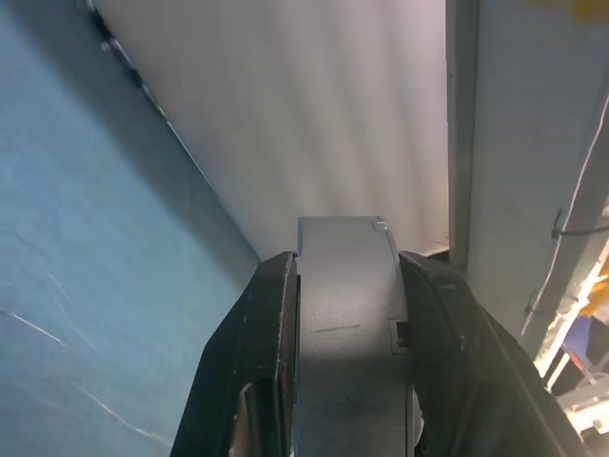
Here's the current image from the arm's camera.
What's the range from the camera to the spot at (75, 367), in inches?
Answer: 7.8 inches.
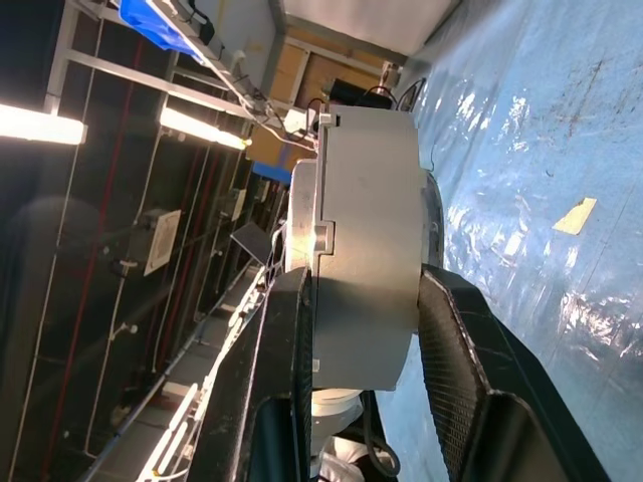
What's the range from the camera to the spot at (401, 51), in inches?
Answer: 43.4 inches.
